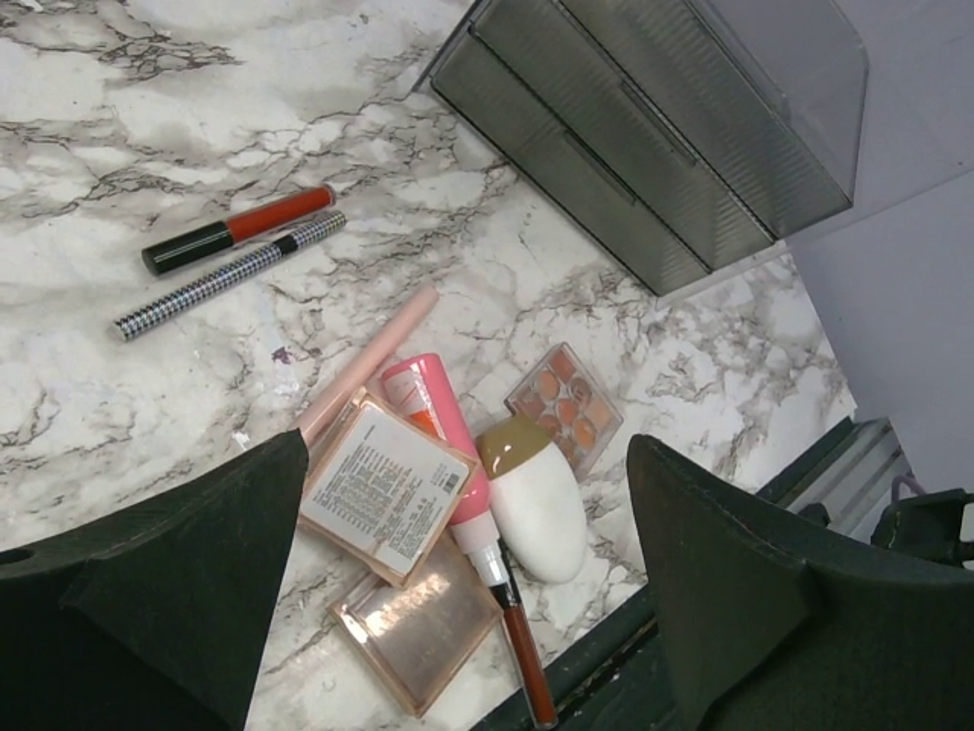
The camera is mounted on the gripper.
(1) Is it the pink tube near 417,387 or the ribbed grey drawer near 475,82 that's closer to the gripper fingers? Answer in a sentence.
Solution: Closest is the pink tube.
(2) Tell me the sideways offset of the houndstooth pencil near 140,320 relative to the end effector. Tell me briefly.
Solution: 14.5 centimetres left, roughly.
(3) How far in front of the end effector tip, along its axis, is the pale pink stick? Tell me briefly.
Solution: Approximately 9.4 centimetres.
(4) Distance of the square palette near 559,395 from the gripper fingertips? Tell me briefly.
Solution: Something like 24.4 centimetres.
